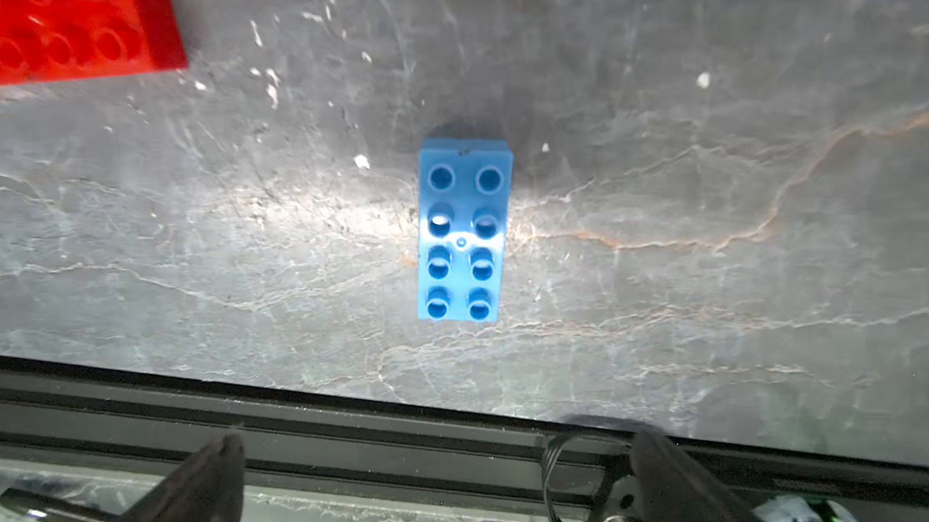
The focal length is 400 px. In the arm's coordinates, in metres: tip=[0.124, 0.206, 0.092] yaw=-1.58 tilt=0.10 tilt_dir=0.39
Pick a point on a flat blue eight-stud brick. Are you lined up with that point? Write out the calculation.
Flat blue eight-stud brick: at (463, 229)
Where the gripper would land: (449, 307)
Error right in the picture ~ 0.005 m
Error up in the picture ~ 0.029 m
Picture right, in the arm's axes = (cos(yaw), sin(yaw)) = (cos(-1.58), sin(-1.58)) = (-0.009, -1.000)
Picture up, in the arm's axes = (-sin(yaw), cos(yaw)) = (1.000, -0.009)
Move = error right * picture right + error up * picture up = 0.005 * (-0.009, -1.000) + 0.029 * (1.000, -0.009) = (0.029, -0.005) m
Target = tip + move = (0.124, 0.206) + (0.029, -0.005) = (0.153, 0.201) m
Length of the move = sqrt(0.029**2 + (-0.005)**2) = 0.029 m
Lined up (within 0.02 m)? 0.029 >= 0.02, so no
